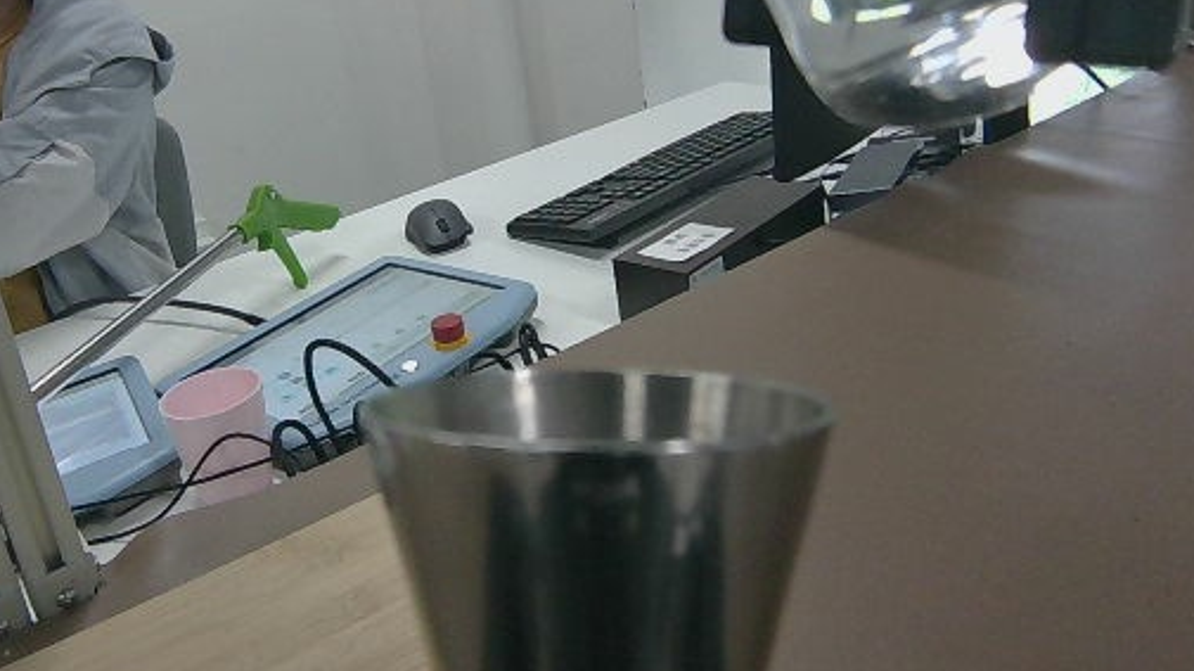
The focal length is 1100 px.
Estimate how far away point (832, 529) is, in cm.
52.3
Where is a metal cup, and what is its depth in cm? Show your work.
Location: (598, 525)
Opposite edges: (408, 569), (787, 569)
Size in the image = 787 - 408 = 379 px
Actual size ~ 6.0 cm
Distance from the camera = focal length * actual size / size in the image = 1100 * 6.0 / 379 = 17.4 cm
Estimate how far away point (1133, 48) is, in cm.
14.0
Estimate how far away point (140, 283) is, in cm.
129.3
